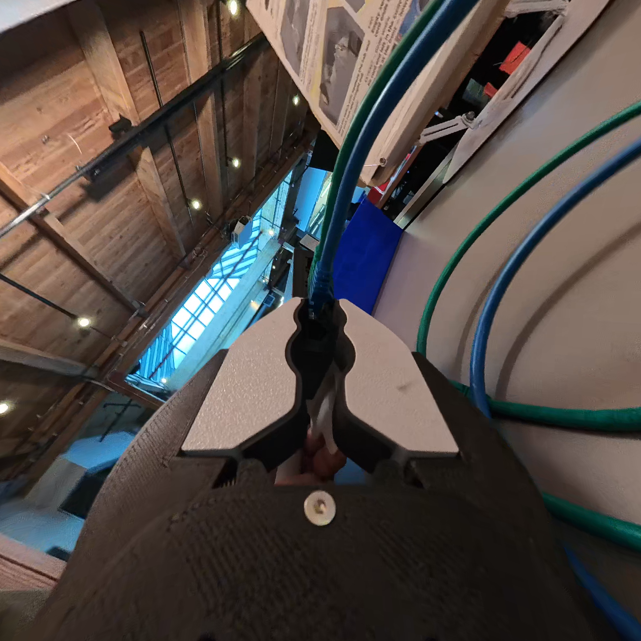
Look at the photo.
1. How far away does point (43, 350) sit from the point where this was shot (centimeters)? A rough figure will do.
Estimated at 360 cm.
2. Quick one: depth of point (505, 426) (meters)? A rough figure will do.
That's 0.11 m.
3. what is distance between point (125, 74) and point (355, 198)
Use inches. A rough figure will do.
roughly 127 in
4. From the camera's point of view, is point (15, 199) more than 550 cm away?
No
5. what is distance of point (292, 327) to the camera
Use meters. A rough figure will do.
Roughly 0.11 m.
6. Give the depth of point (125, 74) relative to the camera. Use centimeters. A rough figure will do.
265 cm from the camera.
